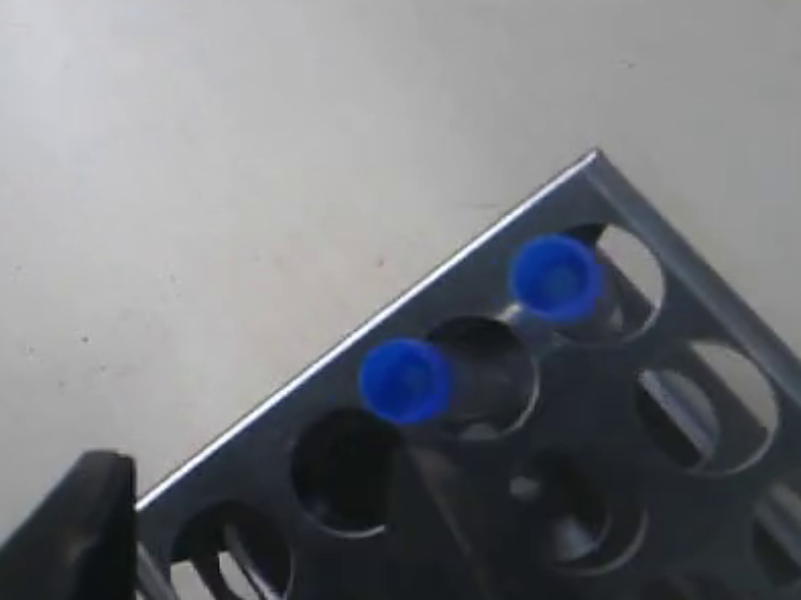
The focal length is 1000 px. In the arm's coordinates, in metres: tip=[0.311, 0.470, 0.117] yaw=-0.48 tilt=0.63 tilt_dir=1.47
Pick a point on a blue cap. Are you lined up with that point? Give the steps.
Blue cap: at (403, 373)
Where the gripper would land, going straight down: (334, 511)
Gap right in the picture ≈ 0.014 m
Gap up in the picture ≈ 0.020 m
Picture right, in the arm's axes = (cos(yaw), sin(yaw)) = (cos(-0.48), sin(-0.48)) = (0.887, -0.462)
Picture up, in the arm's axes = (-sin(yaw), cos(yaw)) = (0.462, 0.887)
Move = gap right × picture right + gap up × picture up = 0.014 × (0.887, -0.462) + 0.020 × (0.462, 0.887) = (0.022, 0.011) m
Goal = tip + move = (0.311, 0.470) + (0.022, 0.011) = (0.333, 0.481) m
Length of the move = √(0.022² + 0.011²) = 0.025 m
Lined up (within 0.02 m)? 0.025 ≥ 0.02, so no
